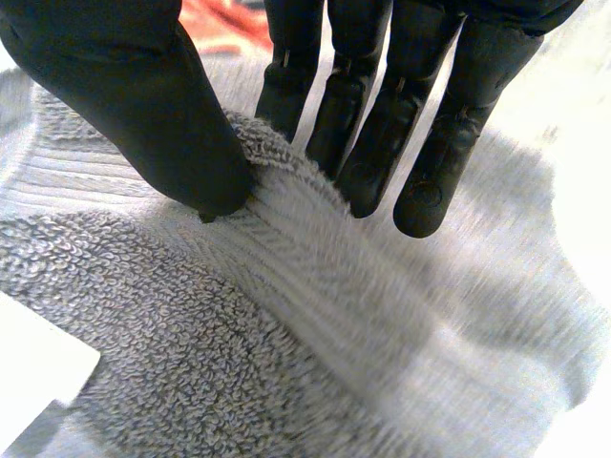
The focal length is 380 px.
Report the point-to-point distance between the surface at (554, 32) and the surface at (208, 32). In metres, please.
0.478
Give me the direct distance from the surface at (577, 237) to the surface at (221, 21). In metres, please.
0.482
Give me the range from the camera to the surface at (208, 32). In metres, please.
0.432
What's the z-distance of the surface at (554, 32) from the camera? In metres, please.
0.528
